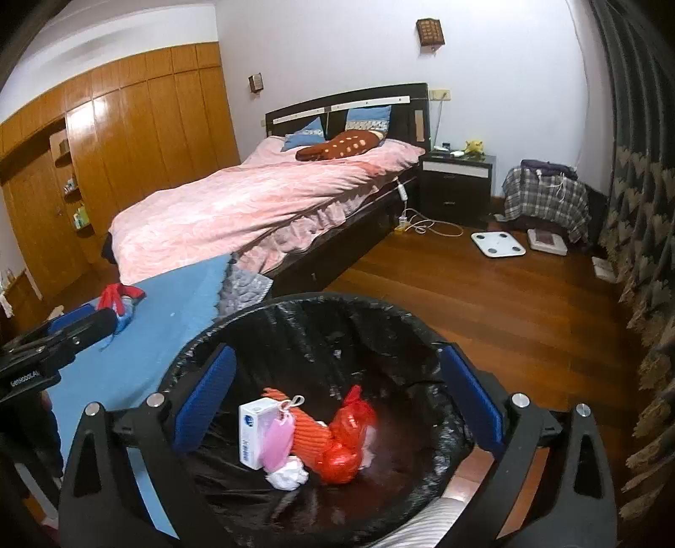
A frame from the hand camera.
What is the distance between the camera and point (x=364, y=312)? No need to be exact. Tell me briefly.
1 ft, roughly.

the camera and point (x=303, y=447) more than 0.4 ft apart? (yes/no)
Yes.

dist point (x=303, y=447) to point (x=355, y=78)? No need to be exact. Tell me briefly.
8 ft

Find out if point (x=471, y=347) is farther than 2 ft from the camera
(yes/no)
Yes.

Does the camera see point (x=473, y=210) at a greater distance than point (x=278, y=176)? (yes/no)
Yes.

Based on this photo, what's the distance between point (x=364, y=312) and point (x=508, y=133)? No need to be exact. Tell me briefly.
The distance is about 6 ft.

How far is point (x=508, y=133) from where the picture was taken? No need to be exact. Tell me briefly.
4 ft from the camera.

Would you say point (x=355, y=78) lies more than 3 ft from where the camera is? (yes/no)
Yes.

